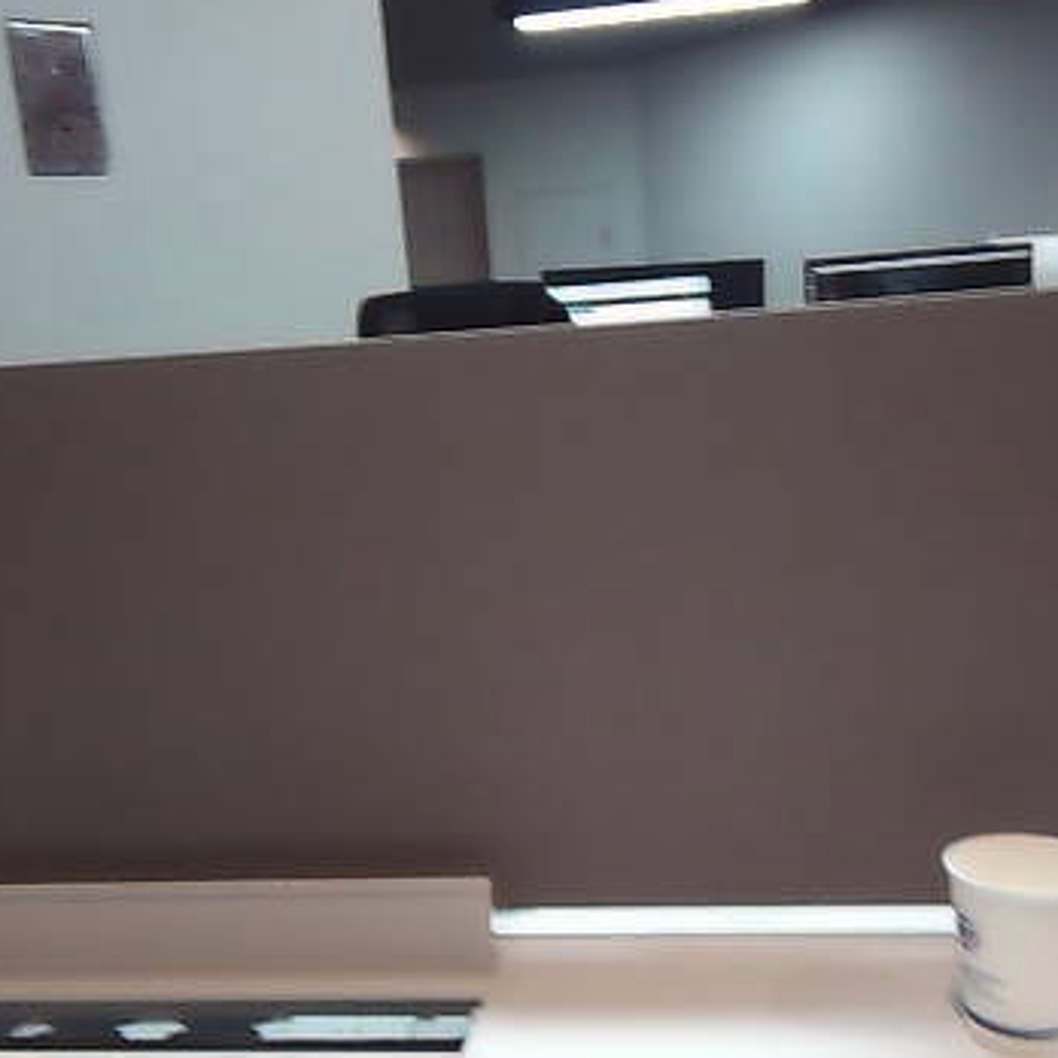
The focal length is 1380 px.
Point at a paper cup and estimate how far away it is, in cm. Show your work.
Location: (1029, 892)
Endpoints: (1027, 834), (1027, 1035)
Size in pixels = 1035 - 834 = 201 px
True size ≈ 9.5 cm
Distance = focal length * true size / size in pixels = 1380 * 9.5 / 201 = 65.2 cm
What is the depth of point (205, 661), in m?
0.778
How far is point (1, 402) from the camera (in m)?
0.749
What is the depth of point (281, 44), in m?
2.318
